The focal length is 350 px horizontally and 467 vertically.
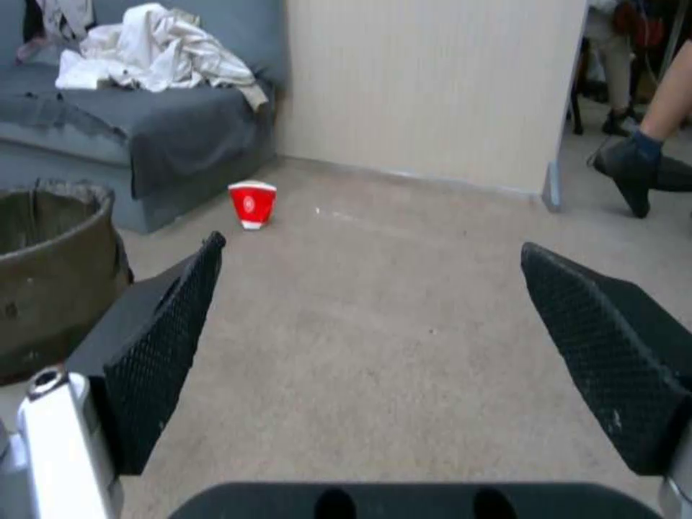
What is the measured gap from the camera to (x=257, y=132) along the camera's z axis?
1.419 m

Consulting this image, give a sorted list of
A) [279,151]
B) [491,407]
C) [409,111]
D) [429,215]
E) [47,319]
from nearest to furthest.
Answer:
[47,319]
[491,407]
[429,215]
[409,111]
[279,151]

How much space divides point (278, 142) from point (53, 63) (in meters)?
1.073

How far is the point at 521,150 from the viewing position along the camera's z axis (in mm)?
1349

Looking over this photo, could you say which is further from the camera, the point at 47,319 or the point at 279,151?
the point at 279,151

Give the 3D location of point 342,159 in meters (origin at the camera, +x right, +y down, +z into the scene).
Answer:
(-0.027, -0.338, 1.594)

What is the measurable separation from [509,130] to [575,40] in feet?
0.957

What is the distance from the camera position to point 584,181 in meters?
1.521

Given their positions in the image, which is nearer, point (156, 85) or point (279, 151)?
point (156, 85)

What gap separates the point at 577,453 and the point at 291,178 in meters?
1.199

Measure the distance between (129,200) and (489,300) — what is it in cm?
103.2

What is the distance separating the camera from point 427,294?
0.870 m

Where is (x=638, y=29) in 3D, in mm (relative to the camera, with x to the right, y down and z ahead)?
(1566, -930, 1886)

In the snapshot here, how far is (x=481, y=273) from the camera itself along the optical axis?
942mm

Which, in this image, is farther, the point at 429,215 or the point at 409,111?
the point at 409,111

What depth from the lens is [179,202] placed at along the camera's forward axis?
3.784 ft

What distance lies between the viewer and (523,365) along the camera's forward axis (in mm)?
685

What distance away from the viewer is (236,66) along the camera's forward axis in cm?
133.3

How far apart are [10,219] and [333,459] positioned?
0.636 metres

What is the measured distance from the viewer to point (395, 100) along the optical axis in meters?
1.438

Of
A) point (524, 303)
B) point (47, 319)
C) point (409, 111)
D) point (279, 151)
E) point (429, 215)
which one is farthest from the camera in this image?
point (279, 151)

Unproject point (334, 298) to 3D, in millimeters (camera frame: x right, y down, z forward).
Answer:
(-32, 71, 849)

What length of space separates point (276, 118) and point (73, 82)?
2.464 ft
